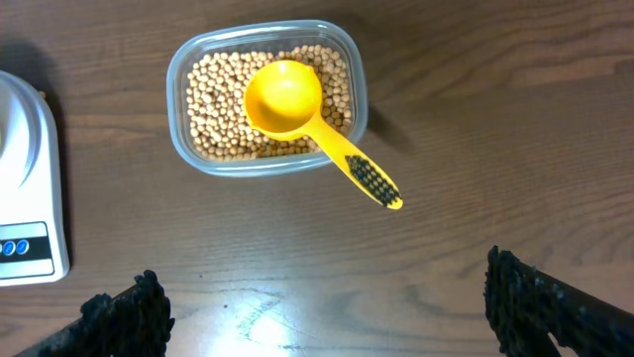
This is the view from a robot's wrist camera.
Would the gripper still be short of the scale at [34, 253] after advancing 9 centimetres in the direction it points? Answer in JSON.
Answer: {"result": true}
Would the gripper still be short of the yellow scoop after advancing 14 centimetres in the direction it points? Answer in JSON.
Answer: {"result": true}
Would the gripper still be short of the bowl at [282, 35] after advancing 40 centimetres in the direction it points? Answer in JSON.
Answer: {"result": false}
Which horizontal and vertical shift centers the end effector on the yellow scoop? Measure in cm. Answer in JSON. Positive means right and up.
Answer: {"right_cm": -2.7, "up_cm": 2.2}
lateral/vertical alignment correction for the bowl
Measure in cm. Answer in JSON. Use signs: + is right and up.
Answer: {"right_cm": -2.7, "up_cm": 6.8}
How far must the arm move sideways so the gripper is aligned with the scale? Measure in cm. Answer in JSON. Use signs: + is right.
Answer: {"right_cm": -27.9}
